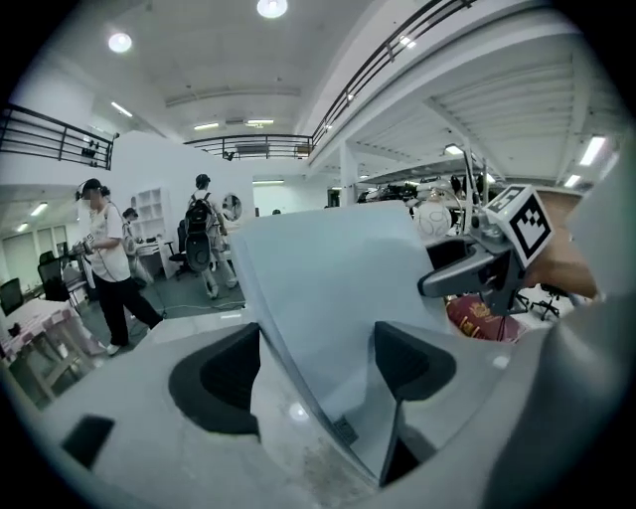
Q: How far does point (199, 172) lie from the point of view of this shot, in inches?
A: approximately 98.4 in
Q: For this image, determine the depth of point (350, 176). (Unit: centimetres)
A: approximately 260.0 cm
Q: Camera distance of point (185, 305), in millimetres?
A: approximately 1575 mm
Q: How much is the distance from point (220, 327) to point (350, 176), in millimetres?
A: approximately 2877 mm
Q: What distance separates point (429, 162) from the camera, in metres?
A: approximately 1.186 m
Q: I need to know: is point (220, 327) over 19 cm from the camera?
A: yes
